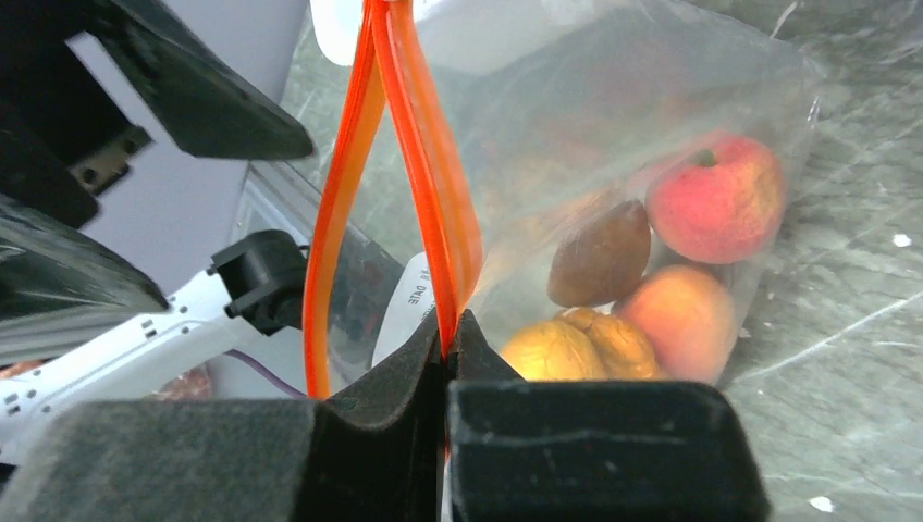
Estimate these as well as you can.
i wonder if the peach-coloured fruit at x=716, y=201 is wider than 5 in No.
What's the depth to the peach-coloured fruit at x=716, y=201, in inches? 10 in.
